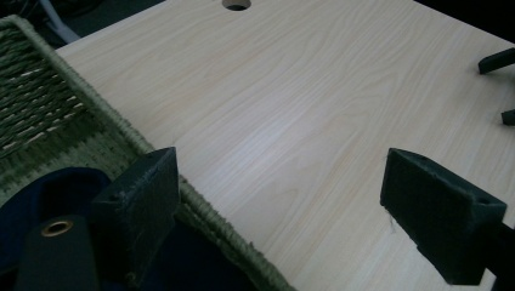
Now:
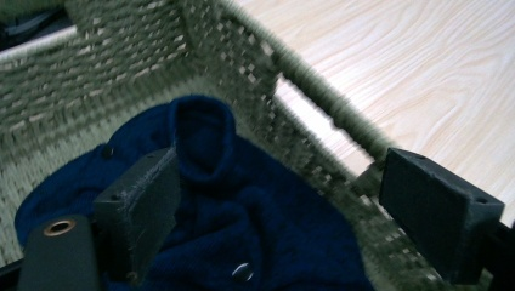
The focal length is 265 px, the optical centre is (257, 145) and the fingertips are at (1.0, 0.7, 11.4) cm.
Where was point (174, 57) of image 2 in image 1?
[72, 116]
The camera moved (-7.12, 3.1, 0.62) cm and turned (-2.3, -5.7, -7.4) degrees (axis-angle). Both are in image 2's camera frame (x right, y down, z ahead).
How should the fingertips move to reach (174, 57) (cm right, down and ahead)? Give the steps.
Same point in image 1: (72, 116)
Lens distortion: small
With the camera's turn undone = (72, 116) rotated by (2.3, 5.7, 7.4) degrees = (113, 87)
Shift in x = 113 - 174 = -61 px
Pixels from centre = 113 - 257 = -144 px
Depth = (focal length * move right - pixels from centre * move ahead) / shift = (265 * (-7.12) - (-144) * 0.62) / (-61) = (-1886.8 - (-89.28)) / (-61) = -1797.52 / (-61) = 29.5 cm
Right of the camera ~ -9.4 cm
Down from the camera ~ -9.9 cm
From the fingertips = (right, down, depth) - fingertips = (-9.4, -9.9, 29.5) - (1.0, 0.7, 11.4) = (-10.4, -10.6, 18.1) cm
Between the fingers? no
